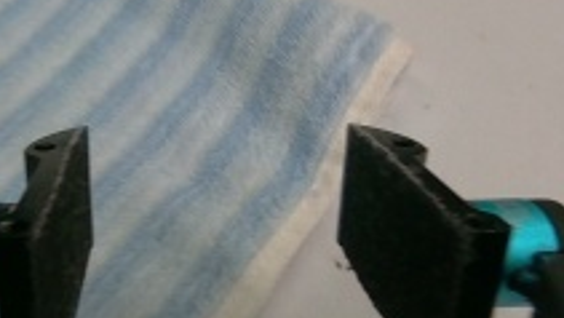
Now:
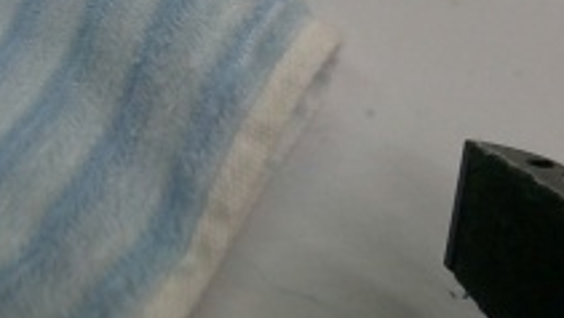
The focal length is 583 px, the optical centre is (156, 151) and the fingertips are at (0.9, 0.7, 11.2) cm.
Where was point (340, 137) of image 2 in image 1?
[406, 121]
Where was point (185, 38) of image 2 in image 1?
[309, 42]
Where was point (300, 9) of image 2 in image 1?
[388, 28]
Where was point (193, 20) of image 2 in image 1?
[314, 30]
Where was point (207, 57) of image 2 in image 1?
[326, 55]
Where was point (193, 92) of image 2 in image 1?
[317, 77]
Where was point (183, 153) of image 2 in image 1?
[309, 118]
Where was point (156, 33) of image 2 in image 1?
[285, 38]
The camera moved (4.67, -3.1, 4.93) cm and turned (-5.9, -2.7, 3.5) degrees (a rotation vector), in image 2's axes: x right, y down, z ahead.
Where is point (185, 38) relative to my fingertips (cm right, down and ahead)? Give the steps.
Match in image 1: (309, 42)
Lens distortion: small
Without the rotation = (309, 42) rotated by (5.9, 2.7, -3.5) degrees = (334, -34)
Shift in x = 334 - 185 = 149 px
Pixels from centre = 334 - 156 = 178 px
Depth = (focal length * move right - pixels from centre * move ahead) / shift = (583 * 4.67 - 178 * 4.93) / 149 = (2722.61 - 877.54) / 149 = 1845.07 / 149 = 12.4 cm
Right of the camera = (x - centre x) * depth / focal length = (185 - 156) * 12.4 / 583 = 0.6 cm
Down from the camera = (y - centre y) * depth / focal length = (38 - 151) * 12.4 / 583 = -2.4 cm
Offset = (right, down, depth) - fingertips = (0.6, -2.4, 12.4) - (0.9, 0.7, 11.2) = (-0.3, -3.1, 1.2) cm
Is that point where the fingertips would close? no
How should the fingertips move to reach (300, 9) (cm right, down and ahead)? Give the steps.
Match in image 1: (388, 28)
Lens distortion: small
Without the rotation = (388, 28) rotated by (5.9, 2.7, -3.5) degrees = (418, -55)
Shift in x = 418 - 300 = 118 px
Pixels from centre = 418 - 156 = 262 px
Depth = (focal length * move right - pixels from centre * move ahead) / shift = (583 * 4.67 - 262 * 4.93) / 118 = (2722.61 - 1291.66) / 118 = 1430.95 / 118 = 12.1 cm
Right of the camera = (x - centre x) * depth / focal length = (300 - 156) * 12.1 / 583 = 3.0 cm
Down from the camera = (y - centre y) * depth / focal length = (9 - 151) * 12.1 / 583 = -2.9 cm
Offset = (right, down, depth) - fingertips = (3.0, -2.9, 12.1) - (0.9, 0.7, 11.2) = (2.1, -3.6, 0.9) cm
Is that point where the fingertips would close? no
